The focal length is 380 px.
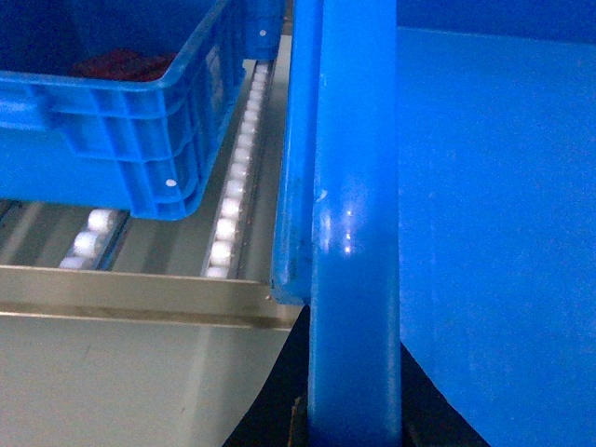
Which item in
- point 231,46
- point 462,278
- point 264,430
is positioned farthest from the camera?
point 231,46

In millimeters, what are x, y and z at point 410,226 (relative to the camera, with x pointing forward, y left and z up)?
(232, -64, 3)

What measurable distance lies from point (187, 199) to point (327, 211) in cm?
39.5

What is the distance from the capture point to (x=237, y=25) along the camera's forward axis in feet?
2.052

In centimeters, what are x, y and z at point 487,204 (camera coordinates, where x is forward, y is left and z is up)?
(24.3, -11.7, 1.8)

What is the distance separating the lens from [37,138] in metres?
0.353

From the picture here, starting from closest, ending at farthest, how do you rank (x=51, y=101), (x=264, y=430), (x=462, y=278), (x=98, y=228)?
(x=264, y=430) < (x=462, y=278) < (x=51, y=101) < (x=98, y=228)

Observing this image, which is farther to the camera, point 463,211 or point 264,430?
point 463,211

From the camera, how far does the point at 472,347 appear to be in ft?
0.704

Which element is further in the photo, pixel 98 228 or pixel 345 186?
pixel 98 228

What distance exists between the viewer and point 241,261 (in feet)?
1.387

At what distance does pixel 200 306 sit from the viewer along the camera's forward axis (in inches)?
16.30

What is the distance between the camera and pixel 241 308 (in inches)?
16.30

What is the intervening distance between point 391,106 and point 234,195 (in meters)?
0.434

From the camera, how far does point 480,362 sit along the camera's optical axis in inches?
8.36

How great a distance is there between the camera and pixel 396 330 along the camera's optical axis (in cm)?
6.6

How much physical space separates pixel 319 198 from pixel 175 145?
347 mm

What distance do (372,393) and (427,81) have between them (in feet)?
0.837

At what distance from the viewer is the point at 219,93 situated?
524 mm

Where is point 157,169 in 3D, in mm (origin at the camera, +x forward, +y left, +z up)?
(388, 154, 64)

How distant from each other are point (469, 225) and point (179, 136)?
0.951 ft

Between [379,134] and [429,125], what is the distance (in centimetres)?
20.4

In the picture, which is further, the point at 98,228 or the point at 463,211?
the point at 98,228
